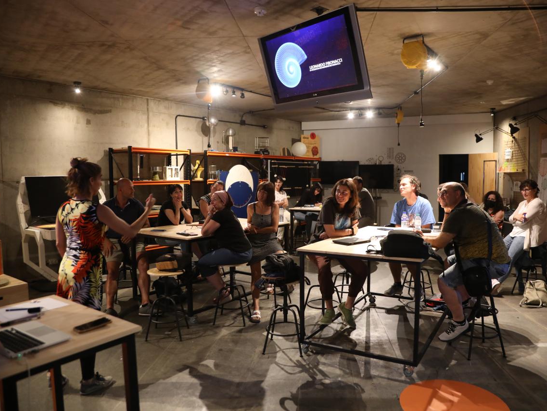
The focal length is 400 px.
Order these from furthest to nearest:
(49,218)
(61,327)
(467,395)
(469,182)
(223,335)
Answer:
(469,182), (49,218), (223,335), (467,395), (61,327)

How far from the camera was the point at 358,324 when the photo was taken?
4159mm

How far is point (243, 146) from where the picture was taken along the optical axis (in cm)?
970

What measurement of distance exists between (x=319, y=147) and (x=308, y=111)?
2.19 metres

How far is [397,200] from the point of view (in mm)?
10677

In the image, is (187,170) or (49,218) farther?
(187,170)

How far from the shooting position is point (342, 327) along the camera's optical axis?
4.04m

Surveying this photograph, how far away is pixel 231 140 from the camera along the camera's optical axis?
29.9 feet

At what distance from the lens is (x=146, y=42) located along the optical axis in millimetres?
4403

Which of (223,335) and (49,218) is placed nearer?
(223,335)

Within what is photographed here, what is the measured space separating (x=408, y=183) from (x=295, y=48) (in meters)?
2.20

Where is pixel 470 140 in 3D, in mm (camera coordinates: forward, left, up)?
(9894, -4976, 1626)

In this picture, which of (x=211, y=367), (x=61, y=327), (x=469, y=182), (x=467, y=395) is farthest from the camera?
(x=469, y=182)

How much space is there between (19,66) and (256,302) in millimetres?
4335

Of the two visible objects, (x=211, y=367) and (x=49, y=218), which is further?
(x=49, y=218)

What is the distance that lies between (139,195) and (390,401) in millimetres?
5909

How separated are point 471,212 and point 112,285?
3744 millimetres

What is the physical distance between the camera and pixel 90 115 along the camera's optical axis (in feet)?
22.0

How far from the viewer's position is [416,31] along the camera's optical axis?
4070mm

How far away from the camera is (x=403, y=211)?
4779 millimetres

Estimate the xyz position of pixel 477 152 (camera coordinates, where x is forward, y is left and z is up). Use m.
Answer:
(9.88, -5.15, 1.35)

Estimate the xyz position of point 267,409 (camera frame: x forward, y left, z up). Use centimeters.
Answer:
(265, 4, -135)

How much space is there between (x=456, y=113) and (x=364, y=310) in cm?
723
